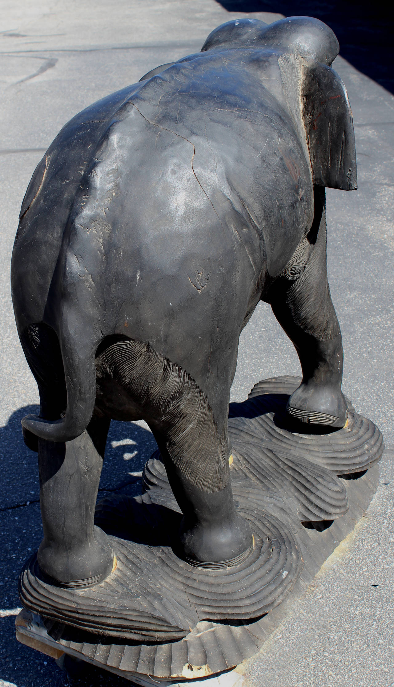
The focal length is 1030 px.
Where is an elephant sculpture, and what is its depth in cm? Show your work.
Position in the image: (180, 273)
Edges: (73, 586), (263, 25)
Size in pixels = √((263 − 73)² + (586 − 25)²) = 592 px
Actual size ≈ 105.0 cm
Distance = focal length × actual size ÷ size in pixels = 1030 × 105.0 ÷ 592 = 182.7 cm
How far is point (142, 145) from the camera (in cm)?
173.5
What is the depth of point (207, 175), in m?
1.771
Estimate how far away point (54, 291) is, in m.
1.725
